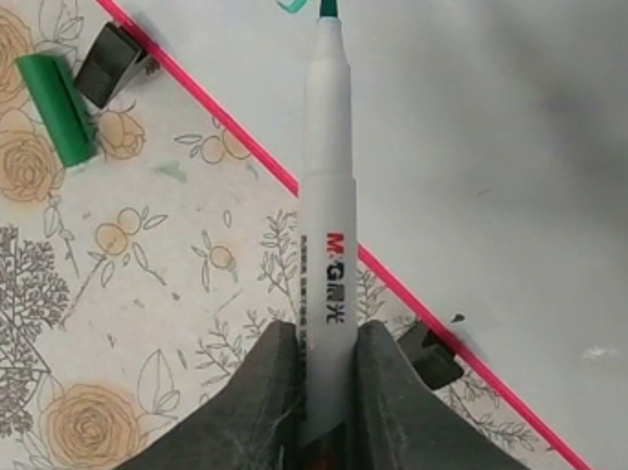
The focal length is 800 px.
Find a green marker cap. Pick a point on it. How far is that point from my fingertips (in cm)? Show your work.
Where the fingertips would meet: at (326, 338), depth ~ 14.9 cm
Green marker cap: at (44, 70), depth ~ 28.0 cm
Ahead = object depth - fingertip depth = 28.0 - 14.9 = 13.1 cm
Right of the fingertips ~ -10.0 cm
Down from the fingertips ~ -7.8 cm
Distance = sqrt(ahead**2 + right**2 + down**2) = sqrt(13.1**2 + (-10.0)**2 + (-7.8)**2) = 18.2 cm
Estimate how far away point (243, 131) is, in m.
0.258
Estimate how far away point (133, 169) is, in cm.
29.2
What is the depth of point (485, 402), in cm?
27.8
